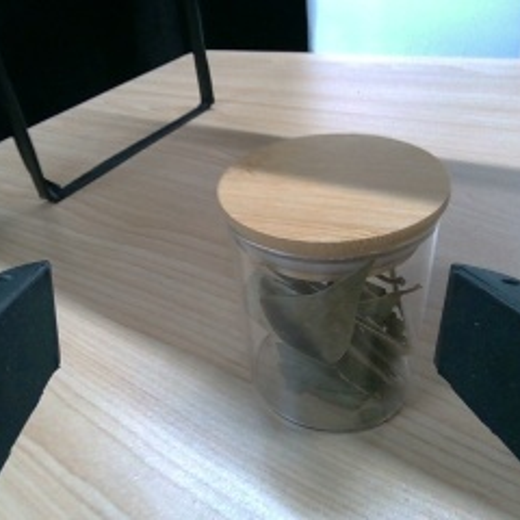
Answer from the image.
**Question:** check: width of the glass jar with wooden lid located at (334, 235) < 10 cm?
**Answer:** yes

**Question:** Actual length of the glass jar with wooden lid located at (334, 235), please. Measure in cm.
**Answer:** 10.1 cm

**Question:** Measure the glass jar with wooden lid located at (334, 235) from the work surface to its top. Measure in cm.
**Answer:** 8.5 cm

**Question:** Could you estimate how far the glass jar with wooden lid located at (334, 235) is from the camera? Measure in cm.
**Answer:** 11.9 cm

